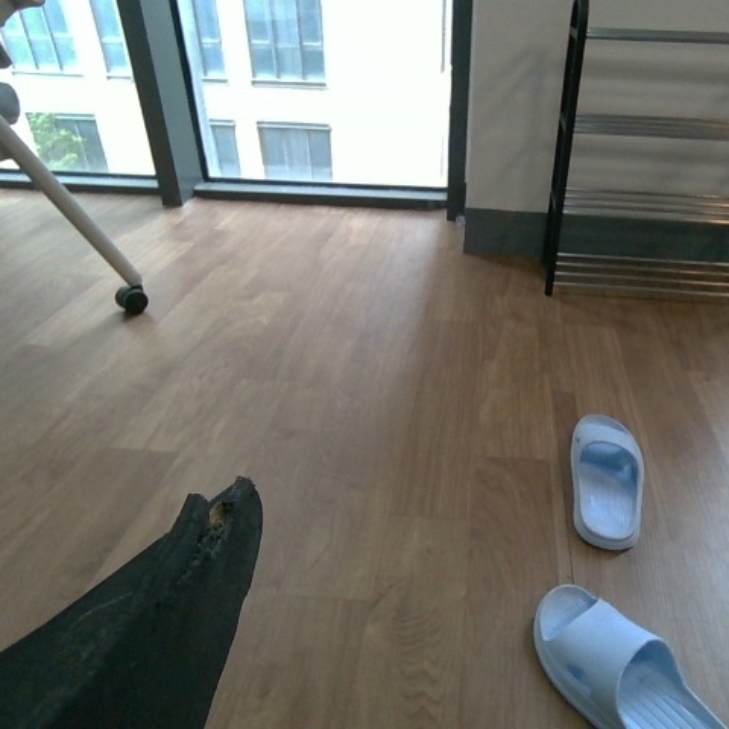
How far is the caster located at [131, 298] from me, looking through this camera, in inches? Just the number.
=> 48.4
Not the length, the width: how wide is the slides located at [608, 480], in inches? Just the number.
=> 3.6
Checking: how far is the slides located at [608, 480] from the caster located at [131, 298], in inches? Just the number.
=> 39.4
